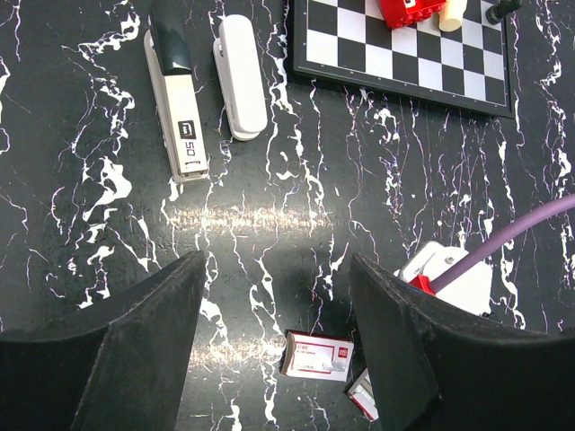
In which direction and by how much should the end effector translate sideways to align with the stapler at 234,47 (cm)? 4.0 centimeters left to line up with the stapler at 234,47.
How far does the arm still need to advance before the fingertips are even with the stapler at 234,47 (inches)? Something like 9.4 inches.
